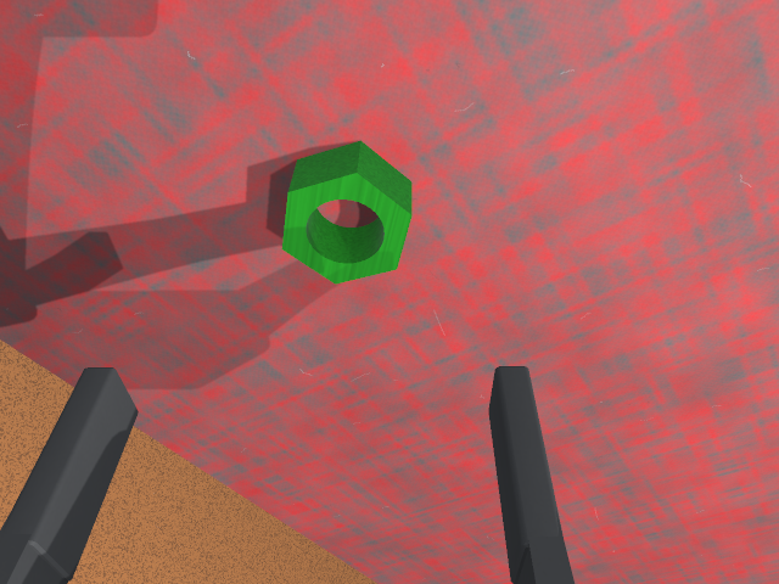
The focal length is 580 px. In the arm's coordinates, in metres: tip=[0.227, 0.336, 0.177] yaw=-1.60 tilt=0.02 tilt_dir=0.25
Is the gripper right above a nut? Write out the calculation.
Nut: at (338, 242)
Going straight down, the gripper lands at: (340, 189)
Gap right in the picture ≈ -0.002 m
Gap up in the picture ≈ -0.016 m
Picture right, in the arm's axes = (cos(yaw), sin(yaw)) = (cos(-1.60), sin(-1.60)) = (-0.029, -1.000)
Picture up, in the arm's axes = (-sin(yaw), cos(yaw)) = (1.000, -0.029)
Move = gap right × picture right + gap up × picture up = -0.002 × (-0.029, -1.000) + (-0.016) × (1.000, -0.029) = (-0.016, 0.002) m
Target = tip + move = (0.227, 0.336) + (-0.016, 0.002) = (0.211, 0.338) m
Distance to move = √((-0.016)² + 0.002²) = 0.016 m
Lined up (within 0.02 m)? 0.016 < 0.02, so yes
